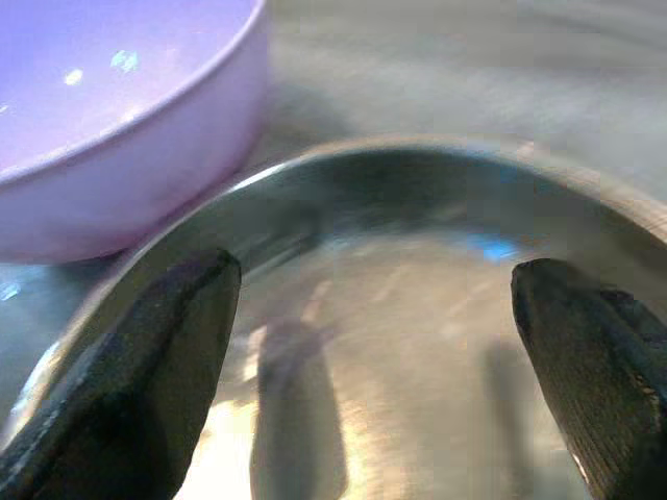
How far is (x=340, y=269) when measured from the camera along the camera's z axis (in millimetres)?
134

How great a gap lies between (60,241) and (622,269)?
14.8 centimetres

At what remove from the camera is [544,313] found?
8.3 centimetres

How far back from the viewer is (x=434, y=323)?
11.9cm

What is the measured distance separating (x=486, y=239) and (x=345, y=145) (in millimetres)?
54

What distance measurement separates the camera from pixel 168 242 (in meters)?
0.123

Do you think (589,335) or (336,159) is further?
(336,159)

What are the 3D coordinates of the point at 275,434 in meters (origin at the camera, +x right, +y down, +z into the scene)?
(-0.015, 0.049, 0.108)

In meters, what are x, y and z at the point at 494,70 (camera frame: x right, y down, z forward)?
(0.071, -0.077, 0.185)

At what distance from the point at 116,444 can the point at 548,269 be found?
83 mm

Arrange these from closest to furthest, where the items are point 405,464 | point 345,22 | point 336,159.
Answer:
point 405,464
point 336,159
point 345,22

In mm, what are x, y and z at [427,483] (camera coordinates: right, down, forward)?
(21, 55, 96)

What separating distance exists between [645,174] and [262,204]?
0.122 m

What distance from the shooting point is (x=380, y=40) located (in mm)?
213

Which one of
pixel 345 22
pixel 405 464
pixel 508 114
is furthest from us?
pixel 345 22

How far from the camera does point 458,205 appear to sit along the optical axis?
132 millimetres

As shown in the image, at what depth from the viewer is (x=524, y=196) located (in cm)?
12.5

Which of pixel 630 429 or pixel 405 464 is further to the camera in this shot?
pixel 405 464

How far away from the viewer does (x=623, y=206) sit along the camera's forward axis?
0.112 meters

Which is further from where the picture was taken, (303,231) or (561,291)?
(303,231)

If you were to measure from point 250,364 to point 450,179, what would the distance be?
0.081 metres

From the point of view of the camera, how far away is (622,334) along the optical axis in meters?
0.064

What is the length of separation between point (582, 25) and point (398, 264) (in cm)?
16.0
